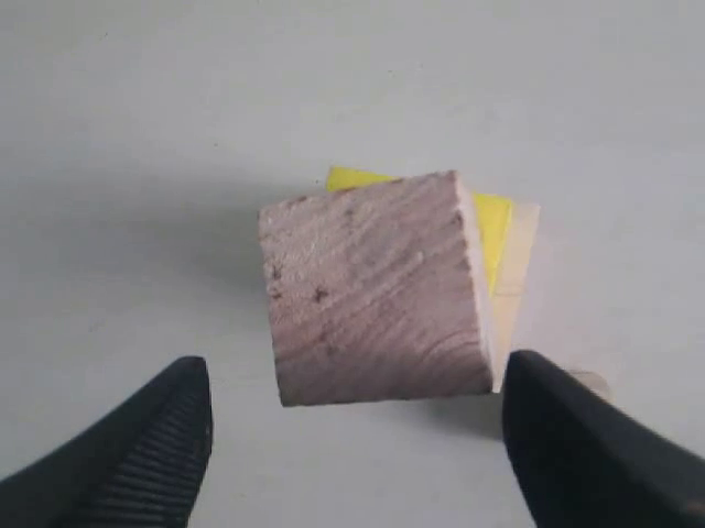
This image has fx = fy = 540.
### how far apart the spot at (524, 363) and the spot at (184, 491)
I need it in cm.
Approx. 7.0 cm

### How far away from the viewer does the spot at (231, 455) sit (cm)?
Approx. 34.0 cm

### Distance between the spot at (535, 347) and the spot at (247, 260) please
I need it in cm.
Approx. 17.7 cm

### Depth of the spot at (247, 260) from the viewer (cm)?
Approx. 34.2 cm

### What's the camera depth reading for the spot at (184, 491) (cm)?
Approx. 10.4 cm

